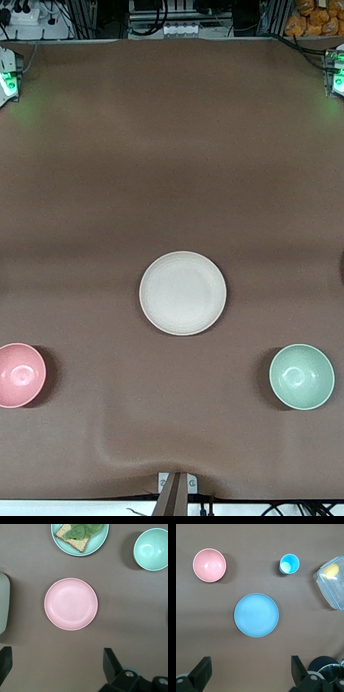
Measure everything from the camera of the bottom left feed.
**Question:** the pink plate at column 71, row 604 how wide
**Answer:** 0.200 metres.

**Question:** distance camera the green bowl at column 154, row 549
**Answer:** 0.537 metres.

**Question:** Give an estimate of the distance between the pink plate at column 71, row 604 and the pale green plate at column 99, row 539.
**Answer:** 0.257 metres.

